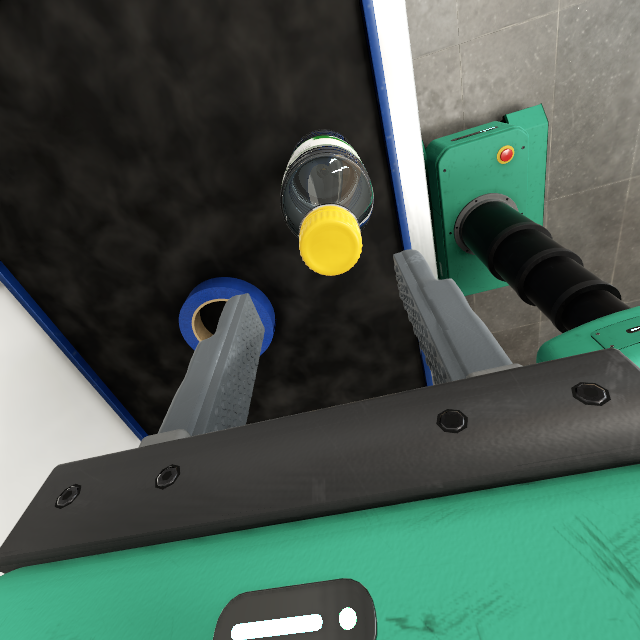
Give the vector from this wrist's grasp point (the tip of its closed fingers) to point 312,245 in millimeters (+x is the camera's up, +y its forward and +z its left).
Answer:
(25, 22, 6)

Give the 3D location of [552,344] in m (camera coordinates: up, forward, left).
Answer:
(-0.035, 0.511, -0.330)

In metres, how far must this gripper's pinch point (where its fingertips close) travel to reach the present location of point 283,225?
0.257

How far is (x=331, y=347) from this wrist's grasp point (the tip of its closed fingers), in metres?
0.333

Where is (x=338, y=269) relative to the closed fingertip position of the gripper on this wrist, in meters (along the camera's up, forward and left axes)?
(0.014, 0.029, -0.007)

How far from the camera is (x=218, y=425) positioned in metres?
0.097

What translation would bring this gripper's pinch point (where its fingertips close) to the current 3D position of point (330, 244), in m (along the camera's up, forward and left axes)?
(0.025, 0.022, -0.003)

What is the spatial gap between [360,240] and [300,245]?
2.9 centimetres

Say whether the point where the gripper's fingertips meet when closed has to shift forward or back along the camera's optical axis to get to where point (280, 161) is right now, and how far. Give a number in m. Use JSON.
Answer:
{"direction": "forward", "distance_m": 0.201}

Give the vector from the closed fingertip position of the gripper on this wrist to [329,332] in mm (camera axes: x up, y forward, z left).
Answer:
(-27, 316, -10)

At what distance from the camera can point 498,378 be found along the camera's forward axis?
0.202ft

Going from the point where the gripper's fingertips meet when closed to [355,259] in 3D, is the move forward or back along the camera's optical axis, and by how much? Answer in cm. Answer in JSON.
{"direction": "forward", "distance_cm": 2.6}

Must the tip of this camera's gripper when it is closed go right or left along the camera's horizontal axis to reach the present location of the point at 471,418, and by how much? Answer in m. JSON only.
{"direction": "right", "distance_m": 0.022}

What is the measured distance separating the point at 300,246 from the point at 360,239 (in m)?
0.029

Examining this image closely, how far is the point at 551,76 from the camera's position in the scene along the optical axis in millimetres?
1116

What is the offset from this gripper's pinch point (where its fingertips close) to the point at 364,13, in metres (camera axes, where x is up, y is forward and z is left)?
(0.232, 0.133, -0.033)

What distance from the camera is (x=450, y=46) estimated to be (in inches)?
42.23

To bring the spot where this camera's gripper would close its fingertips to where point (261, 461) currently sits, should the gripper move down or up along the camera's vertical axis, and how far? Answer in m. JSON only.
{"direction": "down", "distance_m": 0.035}

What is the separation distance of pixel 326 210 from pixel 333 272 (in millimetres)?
30

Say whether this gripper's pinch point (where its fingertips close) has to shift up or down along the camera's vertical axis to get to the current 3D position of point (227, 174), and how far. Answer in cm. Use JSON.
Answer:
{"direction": "up", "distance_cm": 13.5}
